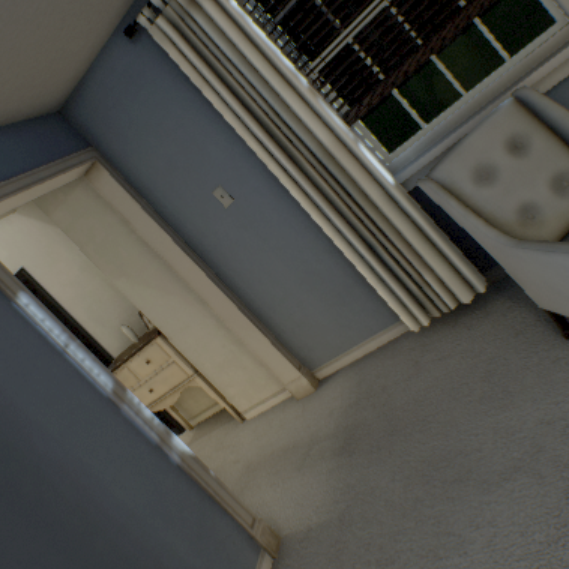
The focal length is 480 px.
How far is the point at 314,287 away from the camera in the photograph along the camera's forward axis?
311 centimetres

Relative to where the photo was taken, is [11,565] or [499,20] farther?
[499,20]

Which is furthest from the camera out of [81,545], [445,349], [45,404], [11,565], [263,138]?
[445,349]

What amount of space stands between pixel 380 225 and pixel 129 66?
5.61 ft

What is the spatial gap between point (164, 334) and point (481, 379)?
2176 millimetres

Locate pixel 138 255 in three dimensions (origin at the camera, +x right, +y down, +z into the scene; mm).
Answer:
(-1036, -208, 3281)

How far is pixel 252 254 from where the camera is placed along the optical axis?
309cm

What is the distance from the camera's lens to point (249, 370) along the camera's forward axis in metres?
3.54

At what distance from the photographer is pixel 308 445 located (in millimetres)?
2888

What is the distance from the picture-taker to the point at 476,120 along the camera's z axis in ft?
7.95

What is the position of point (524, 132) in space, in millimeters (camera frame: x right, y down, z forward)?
(945, -615, 2015)

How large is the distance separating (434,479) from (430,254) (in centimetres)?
109

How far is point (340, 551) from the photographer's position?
209cm

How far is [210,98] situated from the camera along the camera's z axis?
2.48 meters

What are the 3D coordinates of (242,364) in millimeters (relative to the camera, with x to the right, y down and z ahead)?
(-324, 567, 3531)

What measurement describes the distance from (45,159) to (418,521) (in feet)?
8.29

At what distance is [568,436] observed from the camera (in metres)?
1.80

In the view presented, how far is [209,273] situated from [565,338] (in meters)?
1.94

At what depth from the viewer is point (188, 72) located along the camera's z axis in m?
2.44

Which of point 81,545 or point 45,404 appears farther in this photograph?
point 45,404

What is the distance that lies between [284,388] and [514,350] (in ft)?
5.48

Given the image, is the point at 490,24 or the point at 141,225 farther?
the point at 490,24

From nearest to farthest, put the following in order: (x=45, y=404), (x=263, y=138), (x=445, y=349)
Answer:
(x=45, y=404), (x=263, y=138), (x=445, y=349)
